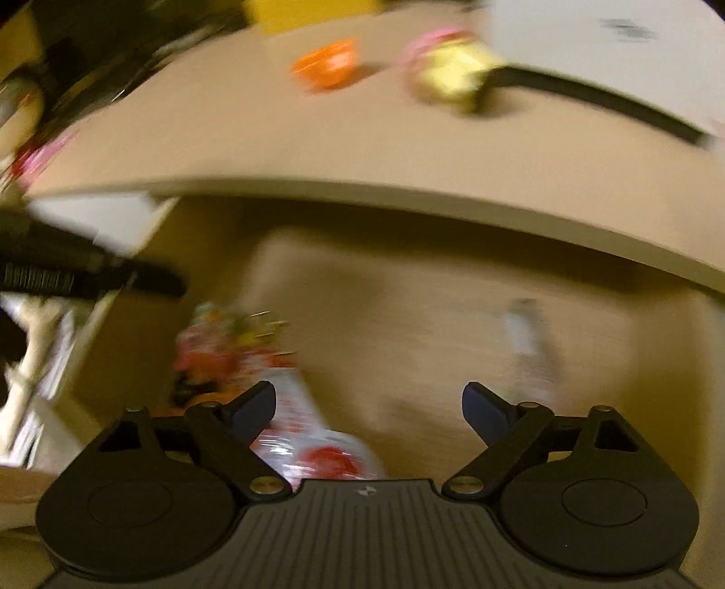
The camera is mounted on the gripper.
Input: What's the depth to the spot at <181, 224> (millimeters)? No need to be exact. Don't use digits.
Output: two hundred seventy-two millimetres
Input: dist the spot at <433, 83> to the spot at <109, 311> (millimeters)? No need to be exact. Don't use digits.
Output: two hundred eighty-one millimetres
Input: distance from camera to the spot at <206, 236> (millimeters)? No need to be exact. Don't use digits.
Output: three hundred seven millimetres
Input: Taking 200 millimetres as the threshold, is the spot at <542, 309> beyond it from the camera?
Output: yes
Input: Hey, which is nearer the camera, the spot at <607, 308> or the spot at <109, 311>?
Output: the spot at <109, 311>
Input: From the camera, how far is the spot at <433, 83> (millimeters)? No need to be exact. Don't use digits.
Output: one hundred seventy-nine millimetres
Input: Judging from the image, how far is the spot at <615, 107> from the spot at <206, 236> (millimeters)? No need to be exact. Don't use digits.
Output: four hundred one millimetres
